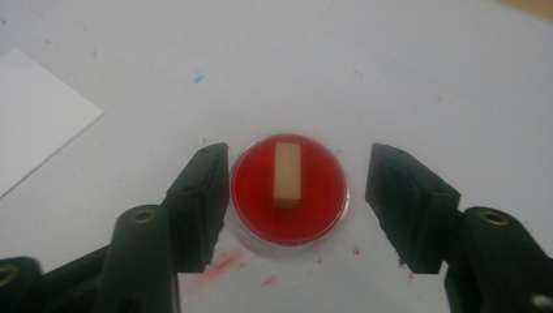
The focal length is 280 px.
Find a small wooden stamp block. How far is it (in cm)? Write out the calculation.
Position in the image: (287, 171)
Opposite edges: (286, 142), (286, 206)
Apparent size = 206 - 142 = 64 px
Physical size ≈ 3.8 cm
Depth = focal length * physical size / apparent size = 280 * 3.8 / 64 = 16.6 cm
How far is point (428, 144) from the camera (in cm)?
22.4
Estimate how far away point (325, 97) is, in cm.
23.7
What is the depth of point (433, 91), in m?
0.248
